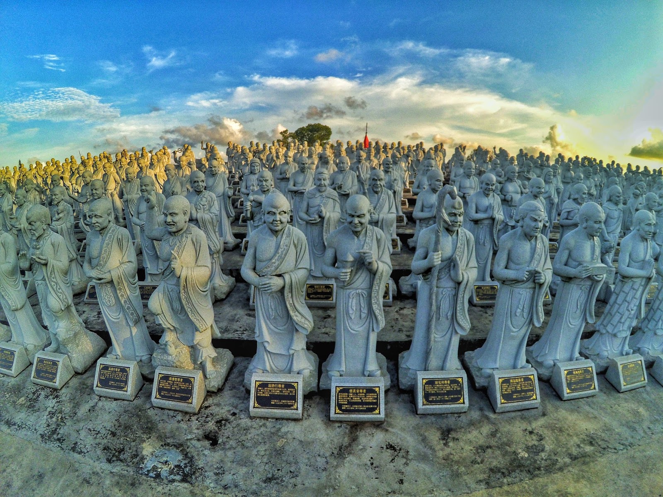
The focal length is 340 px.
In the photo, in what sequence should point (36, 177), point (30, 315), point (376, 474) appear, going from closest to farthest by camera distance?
point (376, 474), point (30, 315), point (36, 177)

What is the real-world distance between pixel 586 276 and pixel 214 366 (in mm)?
6418

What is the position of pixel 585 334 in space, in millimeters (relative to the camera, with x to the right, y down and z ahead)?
(5587, 1893, 7535)

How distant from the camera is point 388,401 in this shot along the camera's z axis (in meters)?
5.81

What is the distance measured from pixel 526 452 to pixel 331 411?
9.42ft

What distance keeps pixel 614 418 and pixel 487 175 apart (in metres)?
5.53

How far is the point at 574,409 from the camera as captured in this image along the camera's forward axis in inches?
222

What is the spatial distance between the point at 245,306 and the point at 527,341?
247 inches

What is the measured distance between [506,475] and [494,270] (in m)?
2.87

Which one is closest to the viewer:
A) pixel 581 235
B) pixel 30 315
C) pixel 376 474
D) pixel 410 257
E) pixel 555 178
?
pixel 376 474

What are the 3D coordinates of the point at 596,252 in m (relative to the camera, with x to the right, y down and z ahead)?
(4.32, 0.06, 5.58)

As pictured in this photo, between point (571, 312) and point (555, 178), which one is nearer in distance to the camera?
point (571, 312)

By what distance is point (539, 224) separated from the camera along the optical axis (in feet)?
16.5

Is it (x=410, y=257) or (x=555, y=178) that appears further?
(x=555, y=178)

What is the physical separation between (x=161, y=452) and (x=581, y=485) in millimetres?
5769

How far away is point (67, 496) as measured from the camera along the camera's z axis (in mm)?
4465

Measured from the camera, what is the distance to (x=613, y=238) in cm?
966

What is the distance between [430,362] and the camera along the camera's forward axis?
5.71 metres

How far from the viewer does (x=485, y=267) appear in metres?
9.05

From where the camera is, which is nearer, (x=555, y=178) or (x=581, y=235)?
(x=581, y=235)

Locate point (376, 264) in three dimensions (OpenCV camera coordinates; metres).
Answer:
(0.66, 0.23, 4.95)

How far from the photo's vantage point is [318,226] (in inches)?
366

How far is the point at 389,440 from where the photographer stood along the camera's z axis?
202 inches
